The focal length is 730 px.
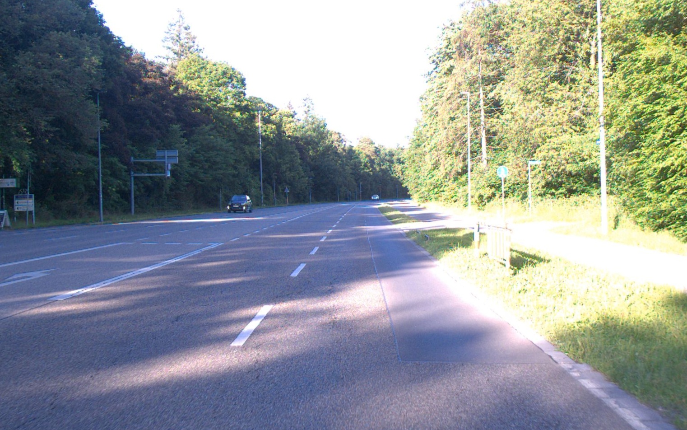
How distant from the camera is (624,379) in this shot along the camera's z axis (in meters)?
6.35

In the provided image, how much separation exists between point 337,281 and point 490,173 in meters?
38.2

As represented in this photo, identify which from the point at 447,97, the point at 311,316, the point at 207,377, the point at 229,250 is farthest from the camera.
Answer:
the point at 447,97

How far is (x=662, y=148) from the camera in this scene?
19.5 meters

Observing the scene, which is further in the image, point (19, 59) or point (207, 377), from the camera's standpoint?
point (19, 59)

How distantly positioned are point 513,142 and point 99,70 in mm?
28499

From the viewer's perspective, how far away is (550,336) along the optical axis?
27.7ft

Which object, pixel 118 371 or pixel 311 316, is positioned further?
pixel 311 316

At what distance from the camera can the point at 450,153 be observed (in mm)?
75514

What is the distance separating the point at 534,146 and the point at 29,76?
3014 centimetres

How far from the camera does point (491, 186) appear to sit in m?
50.5

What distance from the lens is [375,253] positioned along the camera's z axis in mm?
21159

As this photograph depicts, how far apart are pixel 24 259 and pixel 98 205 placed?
126ft

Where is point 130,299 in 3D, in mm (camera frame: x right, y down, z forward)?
(-3276, 1233, 11376)

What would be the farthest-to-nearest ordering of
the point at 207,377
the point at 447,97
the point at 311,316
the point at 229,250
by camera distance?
the point at 447,97, the point at 229,250, the point at 311,316, the point at 207,377

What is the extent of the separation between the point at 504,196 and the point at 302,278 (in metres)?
38.5

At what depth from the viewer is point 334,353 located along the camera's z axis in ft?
24.5

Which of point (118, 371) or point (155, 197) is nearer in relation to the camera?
point (118, 371)

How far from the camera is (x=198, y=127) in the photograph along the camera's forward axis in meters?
80.1

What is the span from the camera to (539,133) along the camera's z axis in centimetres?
4245

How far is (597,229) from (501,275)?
13074mm

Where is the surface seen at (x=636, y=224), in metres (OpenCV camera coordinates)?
(10.12, 0.31, 24.85)

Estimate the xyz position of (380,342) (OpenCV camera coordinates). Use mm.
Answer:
(407, 1329, 8011)
